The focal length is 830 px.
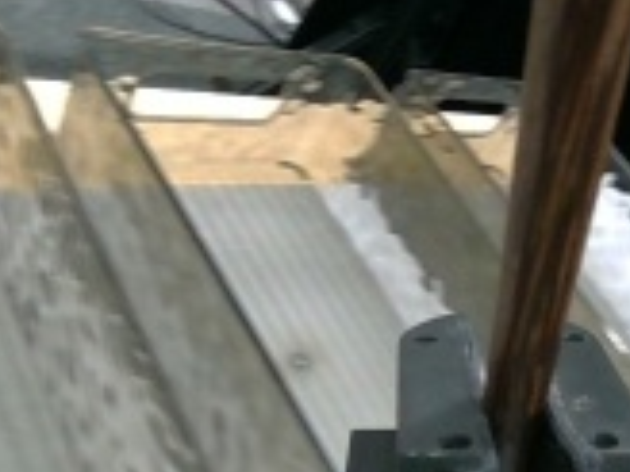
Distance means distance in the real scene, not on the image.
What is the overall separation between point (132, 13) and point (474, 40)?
26.08 inches

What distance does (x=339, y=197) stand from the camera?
472mm

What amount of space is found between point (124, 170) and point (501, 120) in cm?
31.4

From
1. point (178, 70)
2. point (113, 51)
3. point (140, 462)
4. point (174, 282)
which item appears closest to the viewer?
point (140, 462)

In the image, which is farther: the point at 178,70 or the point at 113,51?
the point at 178,70

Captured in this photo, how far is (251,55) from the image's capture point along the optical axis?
407 mm

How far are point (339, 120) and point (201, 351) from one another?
19.7 centimetres

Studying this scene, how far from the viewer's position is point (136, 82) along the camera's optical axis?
38.8 cm

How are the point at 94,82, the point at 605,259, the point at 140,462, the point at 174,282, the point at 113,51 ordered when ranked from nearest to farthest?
the point at 140,462, the point at 174,282, the point at 94,82, the point at 113,51, the point at 605,259

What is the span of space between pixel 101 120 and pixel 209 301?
0.311ft

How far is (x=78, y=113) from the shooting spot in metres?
0.36

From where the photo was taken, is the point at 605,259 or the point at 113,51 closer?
the point at 113,51

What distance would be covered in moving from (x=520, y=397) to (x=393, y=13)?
144.5cm

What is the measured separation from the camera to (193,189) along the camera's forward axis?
1.427ft

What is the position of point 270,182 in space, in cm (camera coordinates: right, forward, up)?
(-2.2, 46.6, 2.8)

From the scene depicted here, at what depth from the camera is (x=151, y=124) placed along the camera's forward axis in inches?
16.34

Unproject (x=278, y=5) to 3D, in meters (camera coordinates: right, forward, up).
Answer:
(-0.067, 1.799, 0.471)

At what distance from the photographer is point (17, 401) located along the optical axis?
30.8 centimetres

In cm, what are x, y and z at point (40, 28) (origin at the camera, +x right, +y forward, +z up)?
(-47.1, 156.7, 35.6)

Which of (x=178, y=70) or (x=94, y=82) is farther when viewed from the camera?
(x=178, y=70)

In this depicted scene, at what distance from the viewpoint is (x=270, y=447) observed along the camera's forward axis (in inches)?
10.82

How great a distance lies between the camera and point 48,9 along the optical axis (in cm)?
162.3

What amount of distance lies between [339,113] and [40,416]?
0.752 feet
